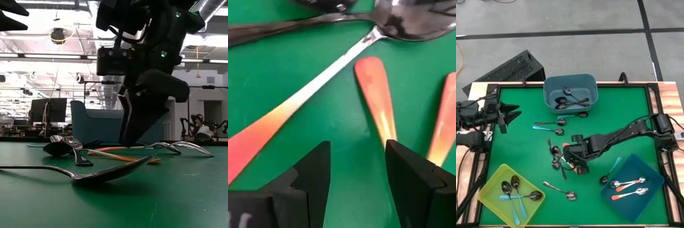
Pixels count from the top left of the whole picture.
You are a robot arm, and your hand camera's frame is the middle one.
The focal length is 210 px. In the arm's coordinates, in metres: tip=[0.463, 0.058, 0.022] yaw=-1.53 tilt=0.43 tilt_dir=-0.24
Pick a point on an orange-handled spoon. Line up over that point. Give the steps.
Orange-handled spoon: at (377, 108)
Where the gripper would land: (349, 147)
Offset right in the picture ≈ 0.015 m
Offset up in the picture ≈ 0.023 m
Picture right, in the arm's axes = (cos(yaw), sin(yaw)) = (cos(-1.53), sin(-1.53)) = (0.041, -0.999)
Picture up, in the arm's axes = (-sin(yaw), cos(yaw)) = (0.999, 0.041)
Move = offset right × picture right + offset up × picture up = 0.015 × (0.041, -0.999) + 0.023 × (0.999, 0.041) = (0.024, -0.014) m
New position = tip + move = (0.463, 0.058) + (0.024, -0.014) = (0.487, 0.044) m
Distance to move = √(0.024² + (-0.014)²) = 0.028 m
Already lined up (within 0.02 m)? 0.028 ≥ 0.02, so no
